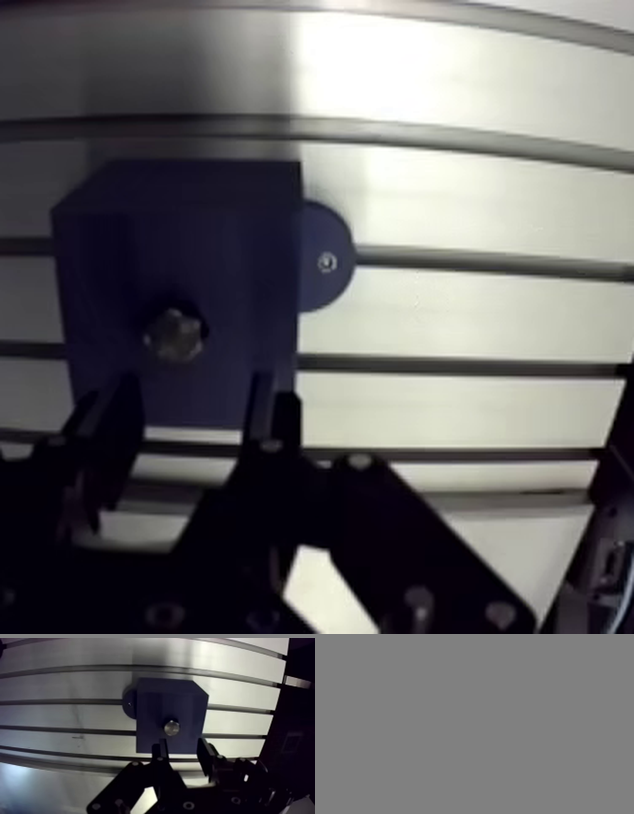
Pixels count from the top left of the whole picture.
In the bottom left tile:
Q1. Say the depth of the block at x=171, y=699. Measure in mm. Use a full sentence.
A1. The picture puts the block at x=171, y=699 at a depth of 179 mm.

Q2. Would you mind estimating how wide the bolt at x=172, y=727 is (mm)? Use a full sentence.
A2. The breadth of the bolt at x=172, y=727 is about 17 mm.

Q3. depth from camera for the bolt at x=172, y=727
Measure in mm. Use a full sentence.
A3. From the lens, the bolt at x=172, y=727 is about 187 mm away.

